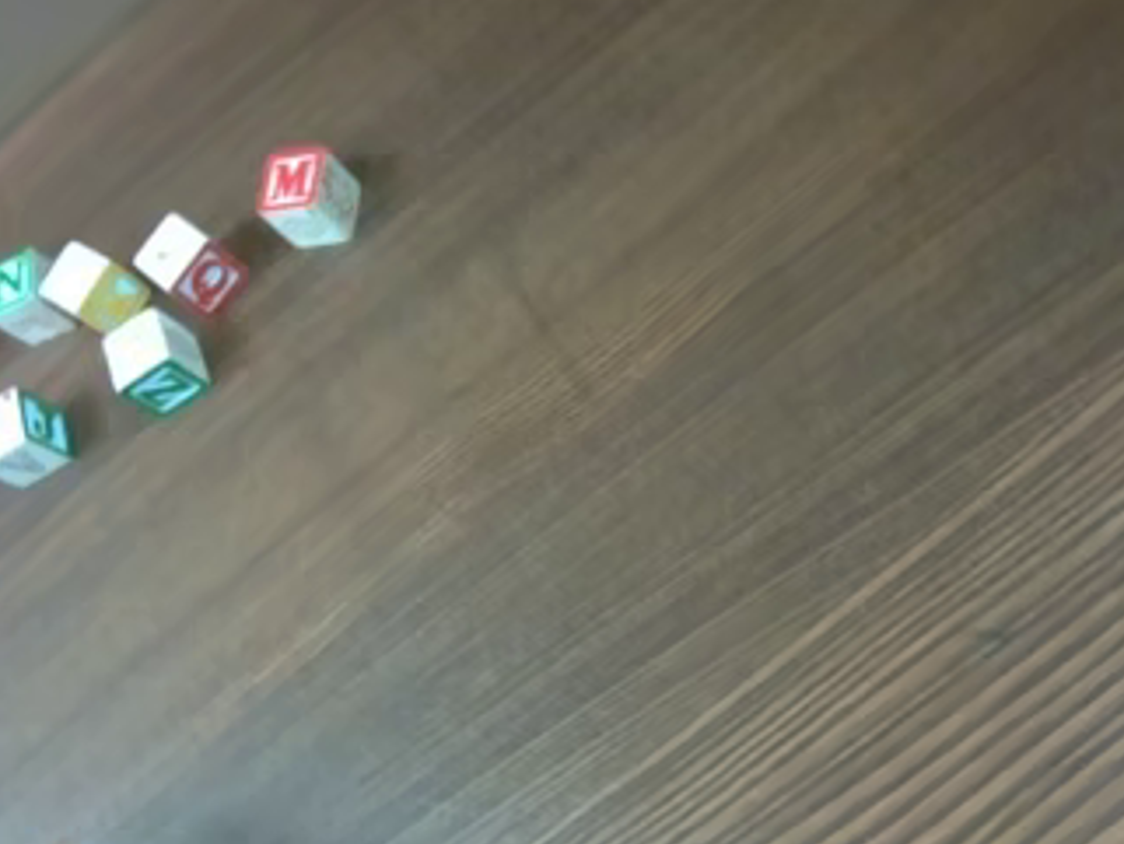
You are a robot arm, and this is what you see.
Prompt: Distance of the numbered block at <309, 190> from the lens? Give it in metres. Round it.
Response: It's roughly 0.48 m from the lens.

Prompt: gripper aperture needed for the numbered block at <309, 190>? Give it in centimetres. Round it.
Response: It measures about 4 cm.

